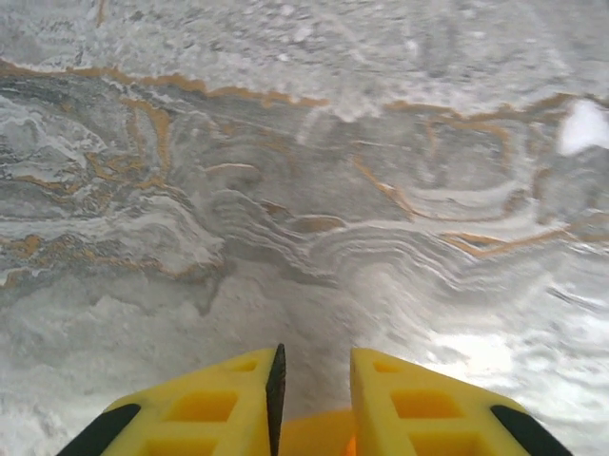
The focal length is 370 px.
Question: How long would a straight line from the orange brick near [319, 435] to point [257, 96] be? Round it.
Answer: 11 centimetres

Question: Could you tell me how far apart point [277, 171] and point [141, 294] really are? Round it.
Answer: 5 centimetres

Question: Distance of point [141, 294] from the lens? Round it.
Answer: 11 centimetres

